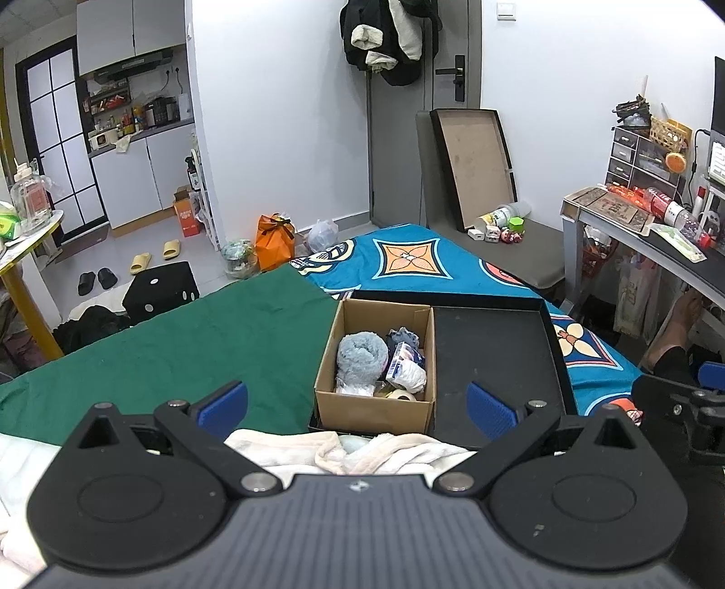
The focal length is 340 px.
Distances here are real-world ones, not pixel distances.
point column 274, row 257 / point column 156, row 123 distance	1837 mm
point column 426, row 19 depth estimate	1019 mm
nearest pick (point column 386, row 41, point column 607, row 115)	point column 607, row 115
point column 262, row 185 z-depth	1617 mm
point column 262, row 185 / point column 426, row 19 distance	1144 mm
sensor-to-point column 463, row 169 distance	1010 mm
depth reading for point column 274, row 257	1560 mm
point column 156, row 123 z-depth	2093 mm
